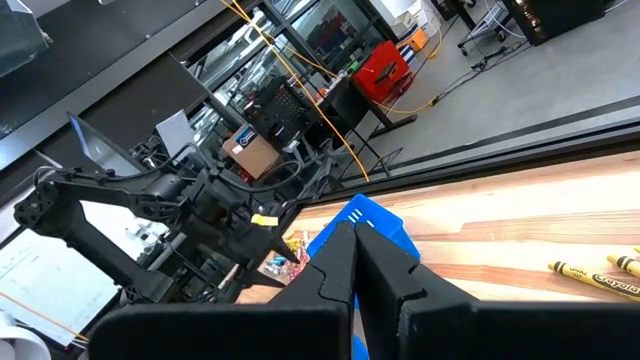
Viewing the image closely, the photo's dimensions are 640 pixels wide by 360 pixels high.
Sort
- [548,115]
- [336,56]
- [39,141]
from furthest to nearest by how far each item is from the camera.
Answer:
[336,56] → [39,141] → [548,115]

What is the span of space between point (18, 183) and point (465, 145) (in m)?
3.39

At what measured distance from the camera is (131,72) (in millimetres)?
2958

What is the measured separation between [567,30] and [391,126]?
1.60 m

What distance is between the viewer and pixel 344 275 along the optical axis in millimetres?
68

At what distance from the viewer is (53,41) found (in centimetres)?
269.3

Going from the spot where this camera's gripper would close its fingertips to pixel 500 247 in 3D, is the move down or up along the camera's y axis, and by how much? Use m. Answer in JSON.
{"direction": "down", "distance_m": 0.045}

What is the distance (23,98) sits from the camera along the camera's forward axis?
8.403ft

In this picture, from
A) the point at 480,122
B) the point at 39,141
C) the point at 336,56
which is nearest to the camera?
the point at 480,122

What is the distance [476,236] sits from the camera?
1.089 feet

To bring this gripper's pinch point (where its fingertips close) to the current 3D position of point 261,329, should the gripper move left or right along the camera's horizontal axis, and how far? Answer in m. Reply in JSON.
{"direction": "left", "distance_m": 0.017}

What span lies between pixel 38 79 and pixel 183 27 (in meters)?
1.31

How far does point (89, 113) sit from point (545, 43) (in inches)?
147.80

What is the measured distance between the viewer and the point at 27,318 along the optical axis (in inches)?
96.64

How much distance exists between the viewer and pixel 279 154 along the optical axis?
2458 millimetres

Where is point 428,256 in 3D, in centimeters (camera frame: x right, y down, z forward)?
(11.4, 8.6, 36.3)

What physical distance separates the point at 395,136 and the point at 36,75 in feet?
10.29

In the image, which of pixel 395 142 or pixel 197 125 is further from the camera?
pixel 197 125

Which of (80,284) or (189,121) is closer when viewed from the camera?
(80,284)

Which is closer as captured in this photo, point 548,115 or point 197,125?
point 548,115

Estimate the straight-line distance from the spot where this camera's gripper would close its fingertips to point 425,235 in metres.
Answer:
0.31

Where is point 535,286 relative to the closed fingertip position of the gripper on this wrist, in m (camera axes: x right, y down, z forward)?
(0.152, 0.065, 0.141)

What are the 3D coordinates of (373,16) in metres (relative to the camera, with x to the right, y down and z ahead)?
(0.720, -2.495, 4.943)

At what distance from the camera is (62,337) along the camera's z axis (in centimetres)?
254.0

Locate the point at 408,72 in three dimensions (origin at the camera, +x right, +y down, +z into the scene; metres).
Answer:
(1.067, -1.391, 4.209)

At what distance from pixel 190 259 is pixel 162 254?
9.0 cm

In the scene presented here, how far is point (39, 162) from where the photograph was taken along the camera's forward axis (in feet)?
8.53
